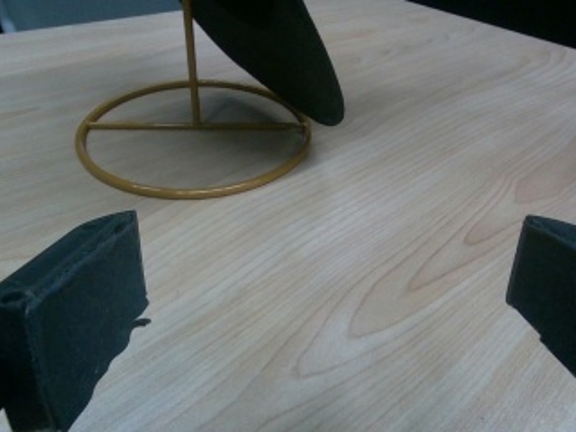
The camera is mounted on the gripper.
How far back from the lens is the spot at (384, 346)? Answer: It's roughly 15.7cm from the lens.
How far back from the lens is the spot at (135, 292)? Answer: It's roughly 8.9cm from the lens.
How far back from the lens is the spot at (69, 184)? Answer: It's roughly 22.5cm from the lens.
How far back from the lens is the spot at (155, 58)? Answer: It's roughly 38.0cm from the lens.
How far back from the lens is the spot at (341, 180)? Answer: It's roughly 24.2cm from the lens.
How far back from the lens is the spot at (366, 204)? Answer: It's roughly 22.5cm from the lens.
